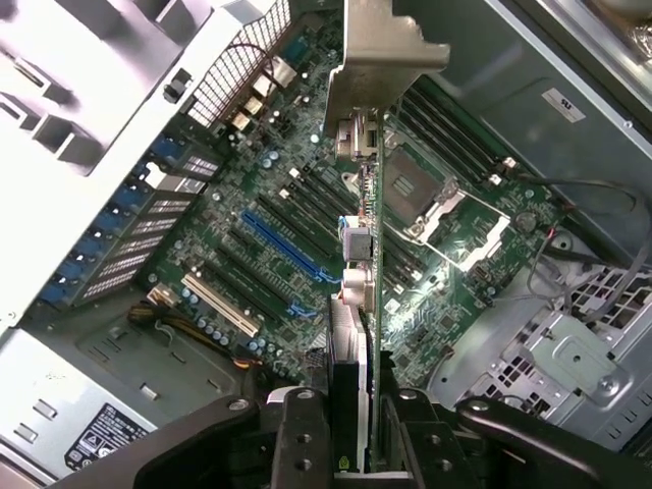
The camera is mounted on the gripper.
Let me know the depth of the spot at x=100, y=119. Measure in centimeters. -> about 38.5 cm
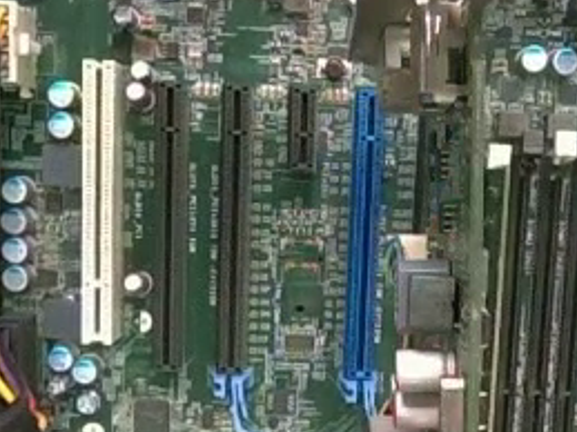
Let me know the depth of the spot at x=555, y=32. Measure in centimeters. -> about 27.8 cm
